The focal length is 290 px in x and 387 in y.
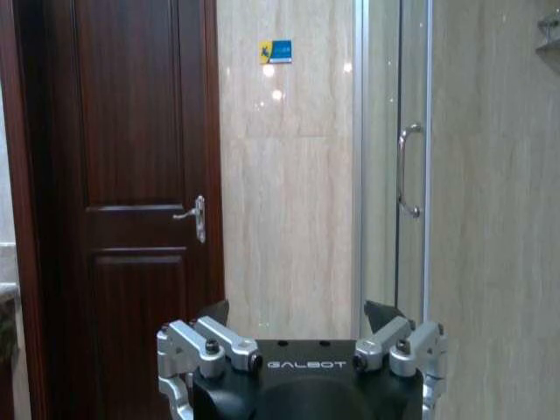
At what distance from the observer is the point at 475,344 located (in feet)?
3.614

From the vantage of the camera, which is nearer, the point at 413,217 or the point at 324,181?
the point at 413,217

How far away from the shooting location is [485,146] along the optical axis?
3.465 ft

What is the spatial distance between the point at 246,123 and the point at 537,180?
3.605ft

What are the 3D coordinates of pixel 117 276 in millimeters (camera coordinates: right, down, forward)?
(-711, 215, 1215)

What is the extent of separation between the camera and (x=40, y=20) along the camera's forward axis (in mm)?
1137

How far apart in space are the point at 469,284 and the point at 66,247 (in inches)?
65.10

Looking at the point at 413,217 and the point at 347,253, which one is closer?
the point at 413,217

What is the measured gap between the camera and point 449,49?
1.032 meters

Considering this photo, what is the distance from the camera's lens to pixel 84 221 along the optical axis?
1.205 metres

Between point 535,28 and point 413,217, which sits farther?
point 535,28

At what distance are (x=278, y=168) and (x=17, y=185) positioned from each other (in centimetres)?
100.6

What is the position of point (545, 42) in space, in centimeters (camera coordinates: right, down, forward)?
(91.9, -43.8, 100.5)

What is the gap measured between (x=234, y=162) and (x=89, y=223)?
0.678m

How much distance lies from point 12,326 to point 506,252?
1918mm

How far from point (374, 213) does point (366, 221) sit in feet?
0.117

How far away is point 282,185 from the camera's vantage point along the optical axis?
3.544 feet

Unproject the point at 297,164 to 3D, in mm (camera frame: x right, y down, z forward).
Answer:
(52, -131, 1074)

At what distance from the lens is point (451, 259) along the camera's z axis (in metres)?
1.092

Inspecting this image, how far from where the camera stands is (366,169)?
102.3 centimetres

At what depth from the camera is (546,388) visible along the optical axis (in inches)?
42.74
